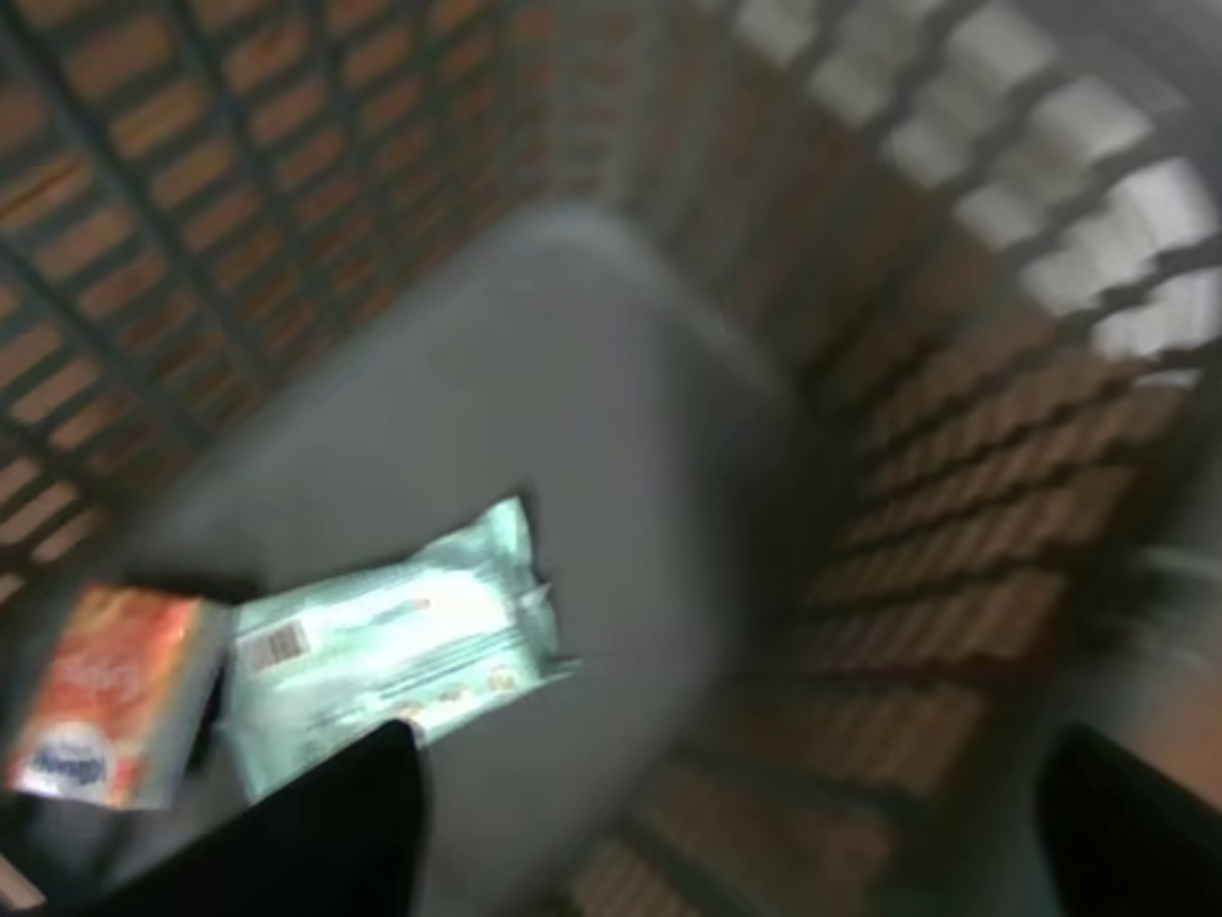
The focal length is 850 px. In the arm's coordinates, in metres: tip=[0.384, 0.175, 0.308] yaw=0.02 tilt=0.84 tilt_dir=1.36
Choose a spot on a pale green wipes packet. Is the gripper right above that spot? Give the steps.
Pale green wipes packet: at (418, 642)
Spot straight below the gripper: (554, 775)
Offset right in the picture ≈ -0.061 m
Offset up in the picture ≈ 0.052 m
Picture right, in the arm's axes = (cos(yaw), sin(yaw)) = (cos(0.02), sin(0.02)) = (1.000, 0.020)
Picture up, in the arm's axes = (-sin(yaw), cos(yaw)) = (-0.020, 1.000)
Move = offset right · picture right + offset up · picture up = -0.061 · (1.000, 0.020) + 0.052 · (-0.020, 1.000) = (-0.062, 0.051) m
New position = tip + move = (0.384, 0.175) + (-0.062, 0.051) = (0.322, 0.226) m
Length of the move = √((-0.062)² + 0.051²) = 0.080 m
Lined up (within 0.02 m)? 0.080 ≥ 0.02, so no
